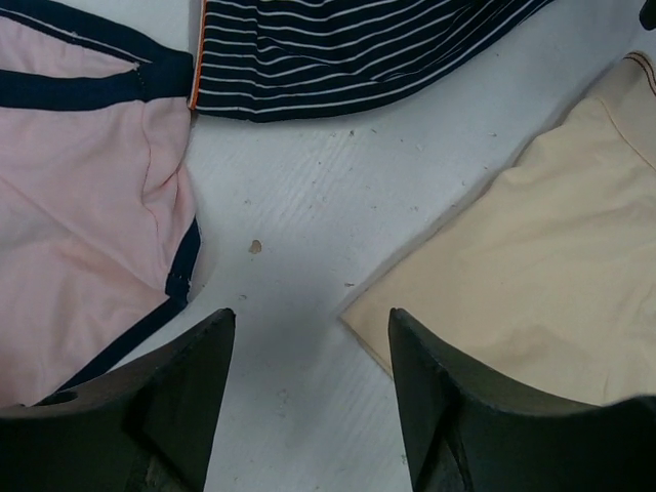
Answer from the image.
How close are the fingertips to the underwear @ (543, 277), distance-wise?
about 0.130 m
